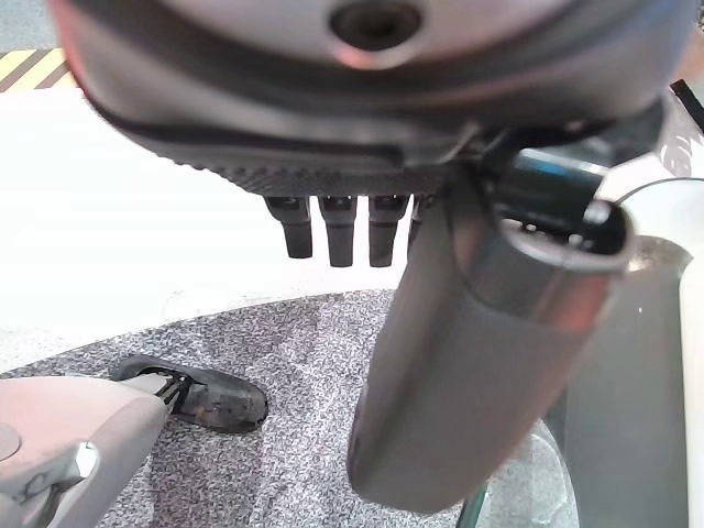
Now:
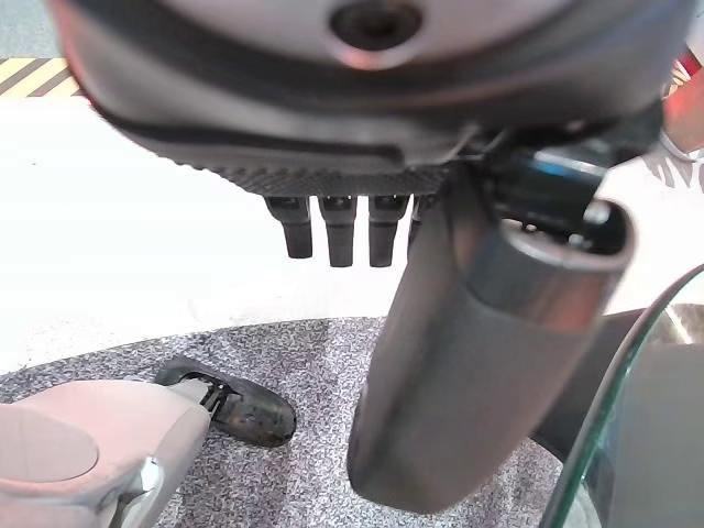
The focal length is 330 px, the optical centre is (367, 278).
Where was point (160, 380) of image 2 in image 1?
[115, 378]
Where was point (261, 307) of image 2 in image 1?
[218, 295]
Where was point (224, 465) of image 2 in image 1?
[198, 457]
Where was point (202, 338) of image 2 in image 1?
[159, 332]
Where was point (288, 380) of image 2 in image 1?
[256, 365]
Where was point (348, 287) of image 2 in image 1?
[308, 266]
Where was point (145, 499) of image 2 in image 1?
[81, 485]
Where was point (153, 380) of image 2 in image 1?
[110, 381]
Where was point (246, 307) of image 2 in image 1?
[203, 296]
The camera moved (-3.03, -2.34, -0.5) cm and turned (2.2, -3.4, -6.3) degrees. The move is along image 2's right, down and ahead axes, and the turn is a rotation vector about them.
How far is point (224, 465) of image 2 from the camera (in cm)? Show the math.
Match in image 1: (198, 457)
Lens distortion: small
Without the rotation = (198, 457) rotated by (-2.2, 3.4, 6.3) degrees = (200, 449)
Disparity in x = 200 - 224 = -24 px
Pixels from centre = 200 - 367 = -167 px
Depth = (focal length × move right - pixels from centre × move ahead) / disparity = (330 × (-3.03) - (-167) × (-0.5)) / (-24) = (-999.9 - 83.5) / (-24) = -1083.4 / (-24) = 45.1 cm
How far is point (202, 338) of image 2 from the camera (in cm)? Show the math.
Match in image 1: (159, 332)
Lens distortion: small
Without the rotation = (159, 332) rotated by (-2.2, 3.4, 6.3) degrees = (179, 321)
Disparity in x = 179 - 202 = -23 px
Pixels from centre = 179 - 367 = -188 px
Depth = (focal length × move right - pixels from centre × move ahead) / disparity = (330 × (-3.03) - (-188) × (-0.5)) / (-23) = (-999.9 - 94) / (-23) = -1093.9 / (-23) = 47.6 cm
